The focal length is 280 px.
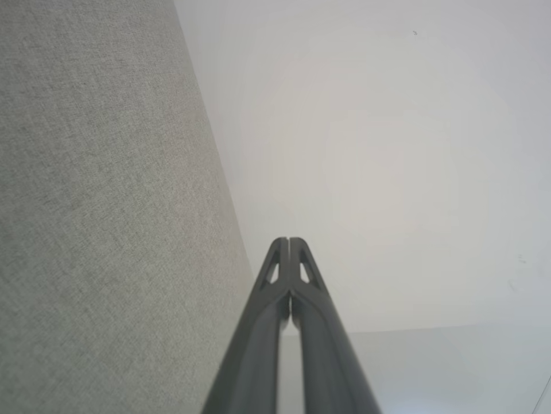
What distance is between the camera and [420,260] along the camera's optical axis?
700mm

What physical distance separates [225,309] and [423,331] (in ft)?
2.312

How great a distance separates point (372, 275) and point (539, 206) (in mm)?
409

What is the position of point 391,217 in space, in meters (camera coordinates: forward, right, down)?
(0.656, 0.277, 0.024)

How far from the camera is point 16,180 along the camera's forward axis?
0.461 feet

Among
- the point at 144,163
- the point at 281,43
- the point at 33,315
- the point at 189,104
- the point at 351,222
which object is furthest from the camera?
the point at 351,222

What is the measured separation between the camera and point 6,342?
0.428ft

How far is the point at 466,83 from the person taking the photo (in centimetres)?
49.9

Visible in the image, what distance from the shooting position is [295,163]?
62.4 cm

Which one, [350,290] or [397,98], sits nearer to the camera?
[397,98]

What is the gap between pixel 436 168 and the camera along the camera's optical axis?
23.05 inches

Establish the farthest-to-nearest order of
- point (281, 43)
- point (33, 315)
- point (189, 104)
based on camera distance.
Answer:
point (281, 43)
point (189, 104)
point (33, 315)

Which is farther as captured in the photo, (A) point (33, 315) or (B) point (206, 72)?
(B) point (206, 72)

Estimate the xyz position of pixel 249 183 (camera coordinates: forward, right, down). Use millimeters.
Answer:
(659, -57, -56)

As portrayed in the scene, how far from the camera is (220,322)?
13.17 inches

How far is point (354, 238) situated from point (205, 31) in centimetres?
55.3

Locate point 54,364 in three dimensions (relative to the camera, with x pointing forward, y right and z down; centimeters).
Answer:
(15.0, -11.4, 8.1)

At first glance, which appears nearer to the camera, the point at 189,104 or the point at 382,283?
the point at 189,104

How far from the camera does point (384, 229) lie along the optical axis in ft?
2.208

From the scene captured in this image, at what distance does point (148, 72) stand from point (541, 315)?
1017 mm

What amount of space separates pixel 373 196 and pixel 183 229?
480 millimetres

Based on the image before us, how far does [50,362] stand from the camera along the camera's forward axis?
0.149 metres

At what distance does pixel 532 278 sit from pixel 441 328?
0.273 m
